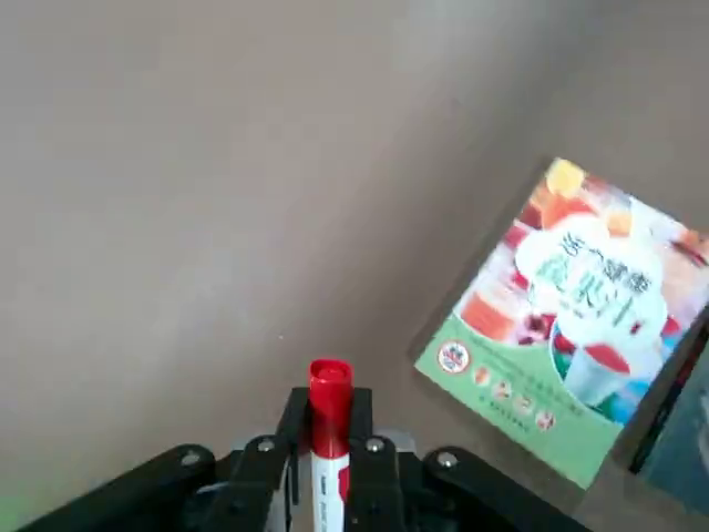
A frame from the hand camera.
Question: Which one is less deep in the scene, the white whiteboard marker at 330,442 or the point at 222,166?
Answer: white whiteboard marker

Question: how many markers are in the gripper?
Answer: there's just one.

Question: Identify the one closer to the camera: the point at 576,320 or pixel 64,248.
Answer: point at 576,320

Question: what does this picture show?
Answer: a black gripper is holding a red and white marker over a plain brownish-grey surface, with a colourful box or booklet off to the right.

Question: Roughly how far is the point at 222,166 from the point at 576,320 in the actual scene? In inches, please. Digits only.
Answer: 14.9

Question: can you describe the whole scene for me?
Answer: the view looks down at a plain, dull brownish-grey surface that's mostly empty on the left. on the right lies a bright box or booklet with a green lower part, pictures of food and chinese writing, and a darker bluish item is partly cut off beside it. at the bottom, a black gripper holds a marker with a red cap.

